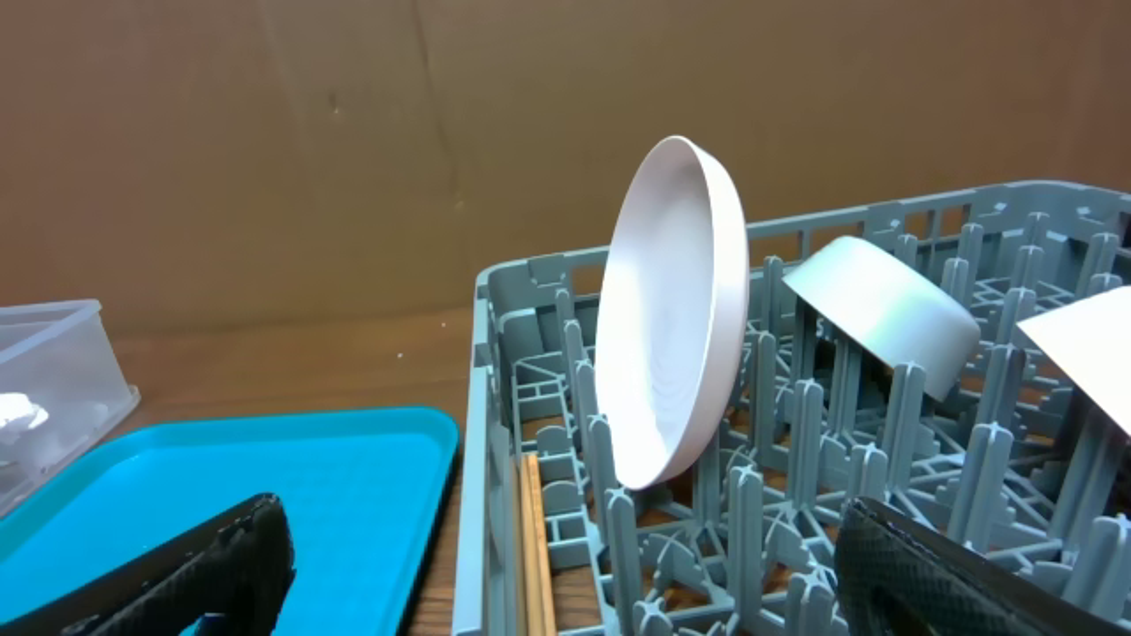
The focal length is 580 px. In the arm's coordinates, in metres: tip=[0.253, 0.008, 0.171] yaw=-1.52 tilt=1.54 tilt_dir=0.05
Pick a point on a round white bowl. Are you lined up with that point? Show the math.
Round white bowl: at (886, 306)
Spot straight below the gripper: below the picture
Offset right in the picture ≈ 0.166 m
Offset up in the picture ≈ 0.210 m
Picture right, in the arm's axes = (cos(yaw), sin(yaw)) = (cos(-1.52), sin(-1.52)) = (0.051, -0.999)
Picture up, in the arm's axes = (-sin(yaw), cos(yaw)) = (0.999, 0.051)
Move = offset right × picture right + offset up × picture up = 0.166 × (0.051, -0.999) + 0.210 × (0.999, 0.051) = (0.218, -0.155) m
Goal = tip + move = (0.253, 0.008) + (0.218, -0.155) = (0.471, -0.147) m
Length of the move = √(0.218² + (-0.155)²) = 0.267 m
Lined up (within 0.02 m)? 0.267 ≥ 0.02, so no
